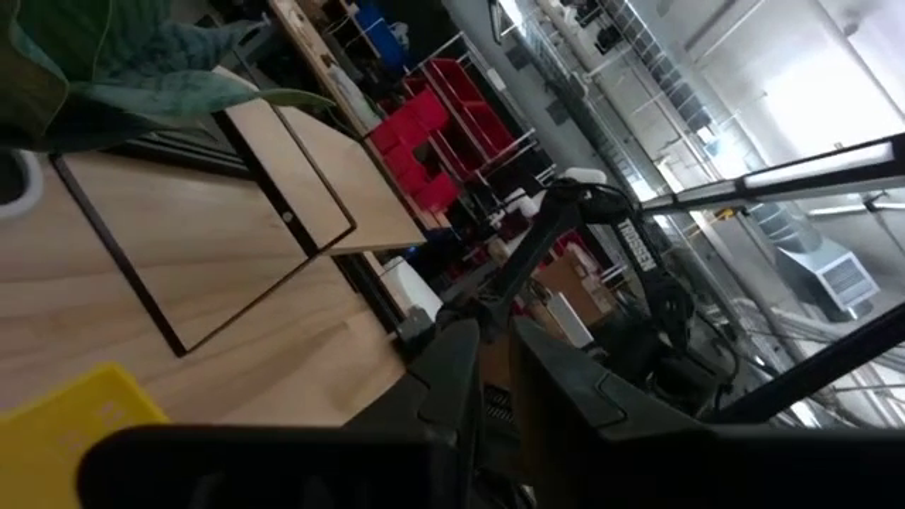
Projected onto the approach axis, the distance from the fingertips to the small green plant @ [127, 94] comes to 0.13 meters.
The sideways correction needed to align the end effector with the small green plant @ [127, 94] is 0.17 meters to the left.
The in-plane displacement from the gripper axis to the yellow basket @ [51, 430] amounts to 0.22 meters to the left and 0.11 meters down.
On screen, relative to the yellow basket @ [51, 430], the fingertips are higher.
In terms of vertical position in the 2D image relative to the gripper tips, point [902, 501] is further down.
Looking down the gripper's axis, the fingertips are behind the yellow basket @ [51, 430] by 0.09 meters.
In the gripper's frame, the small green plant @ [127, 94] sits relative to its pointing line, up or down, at 0.06 meters up.
